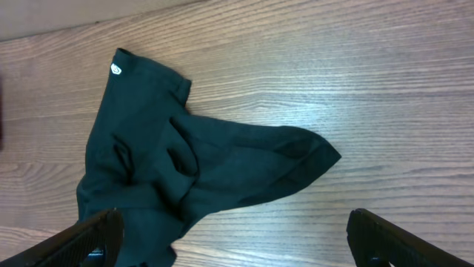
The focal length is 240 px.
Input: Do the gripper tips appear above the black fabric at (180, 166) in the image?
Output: No.
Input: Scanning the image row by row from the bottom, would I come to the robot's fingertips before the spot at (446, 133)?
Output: Yes.
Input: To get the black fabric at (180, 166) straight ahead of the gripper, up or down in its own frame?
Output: Down.
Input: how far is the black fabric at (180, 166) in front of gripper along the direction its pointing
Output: Approximately 22.4 centimetres.
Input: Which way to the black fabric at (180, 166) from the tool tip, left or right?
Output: Left.
